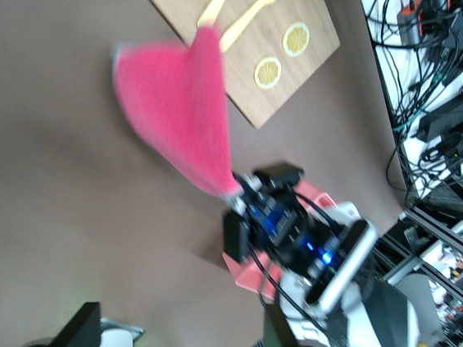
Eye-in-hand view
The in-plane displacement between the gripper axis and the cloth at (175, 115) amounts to 0.02 m to the left and 0.13 m up.
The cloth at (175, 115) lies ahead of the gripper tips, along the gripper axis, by 0.21 m.
